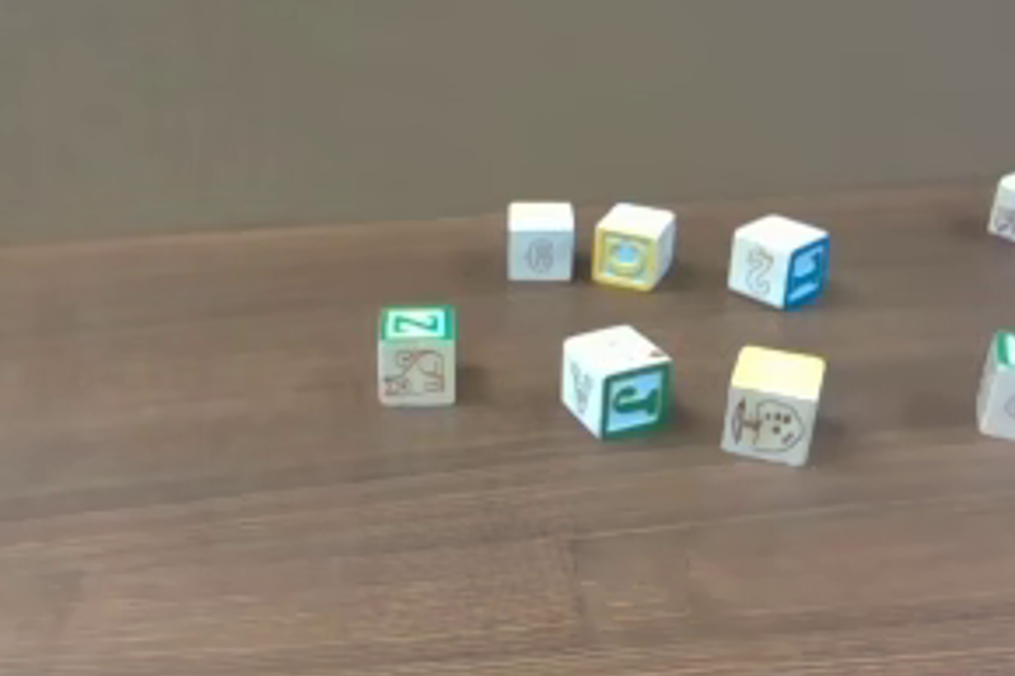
Before I do anything, I need to know how wide the neighbour cube near <614, 362> is. Measure in mm.
=> 39
Ignore everything else; how wide is the pale cube near <778, 380>? Measure in mm.
=> 31
Give the depth of the neighbour cube near <614, 362> relative to the camera. Measure in mm.
=> 427
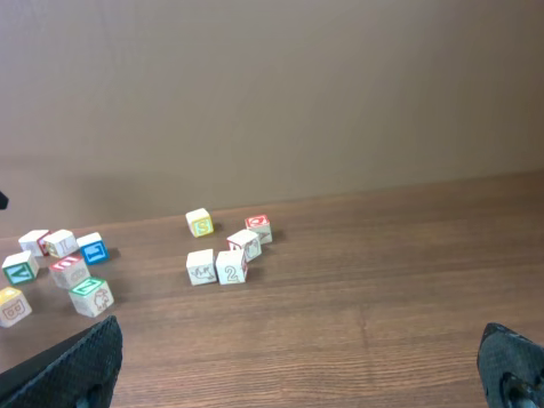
Give the depth of the neighbour cube near <8, 308> relative to the camera. Measure in mm.
=> 411
